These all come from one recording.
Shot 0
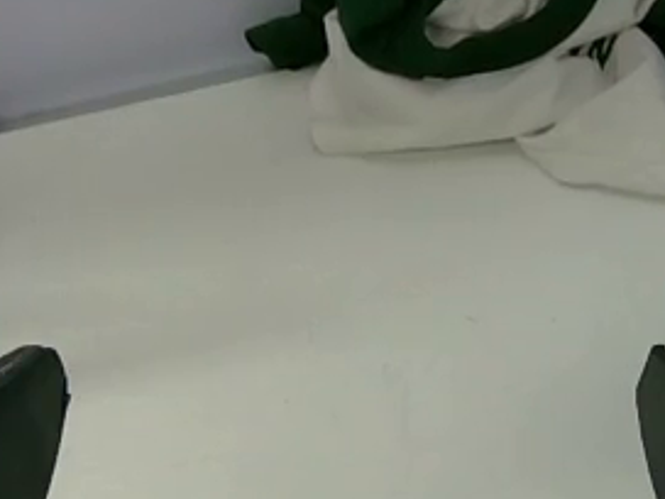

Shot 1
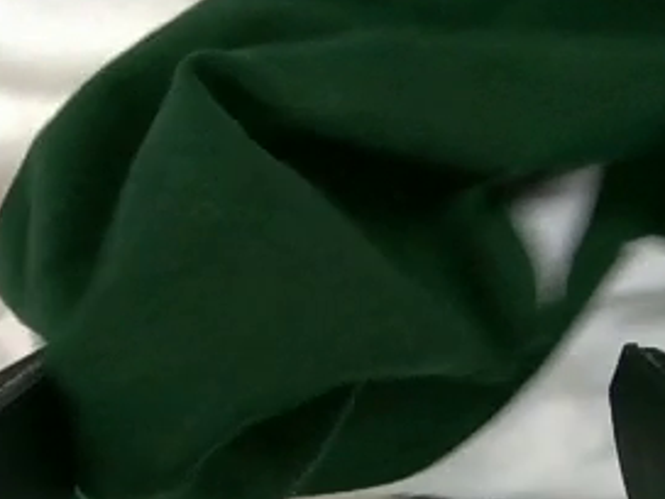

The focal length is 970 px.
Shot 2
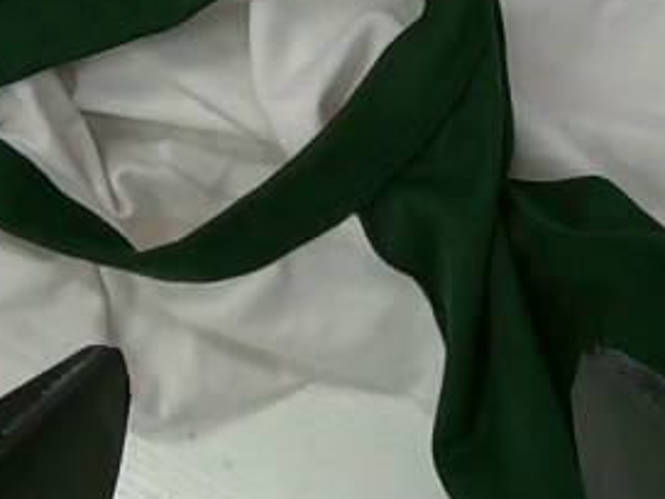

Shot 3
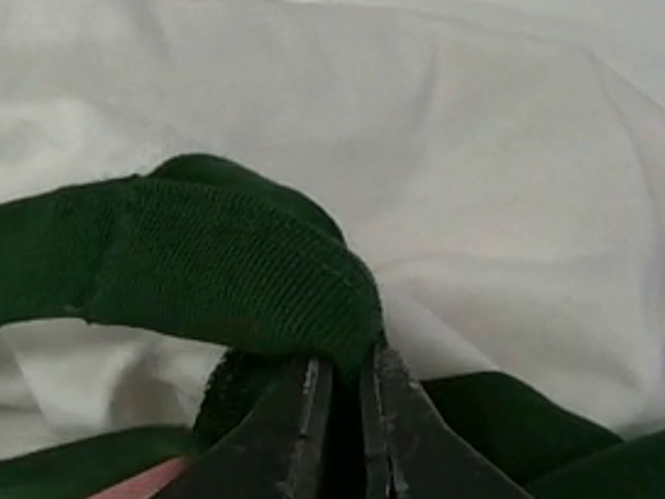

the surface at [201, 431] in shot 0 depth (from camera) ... 20.4 inches
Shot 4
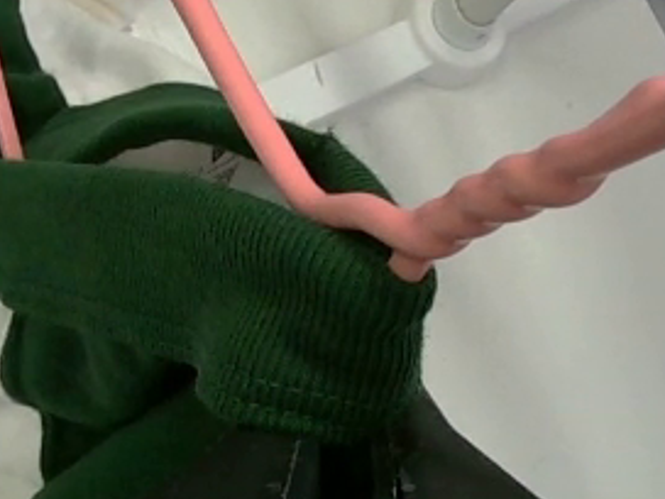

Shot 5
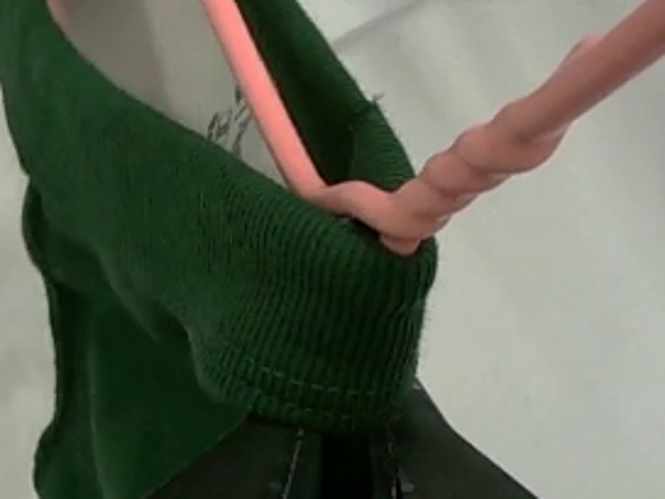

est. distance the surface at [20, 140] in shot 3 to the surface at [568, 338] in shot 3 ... 5.0 inches
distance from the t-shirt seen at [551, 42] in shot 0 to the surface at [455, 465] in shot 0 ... 10.7 inches
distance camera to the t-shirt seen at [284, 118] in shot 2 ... 11.4 inches
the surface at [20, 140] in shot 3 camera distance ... 7.8 inches
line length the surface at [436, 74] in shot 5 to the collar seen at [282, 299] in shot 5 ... 16.8 inches
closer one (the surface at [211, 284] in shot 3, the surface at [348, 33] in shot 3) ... the surface at [211, 284] in shot 3
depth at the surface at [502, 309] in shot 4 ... 20.9 inches
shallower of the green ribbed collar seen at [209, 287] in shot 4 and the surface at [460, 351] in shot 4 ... the green ribbed collar seen at [209, 287] in shot 4
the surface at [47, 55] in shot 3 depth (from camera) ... 8.7 inches
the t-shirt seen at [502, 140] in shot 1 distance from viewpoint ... 6.8 inches
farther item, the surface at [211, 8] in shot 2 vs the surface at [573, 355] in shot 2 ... the surface at [211, 8] in shot 2
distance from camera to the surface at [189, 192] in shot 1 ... 5.6 inches
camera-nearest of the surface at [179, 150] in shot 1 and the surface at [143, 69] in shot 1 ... the surface at [179, 150] in shot 1
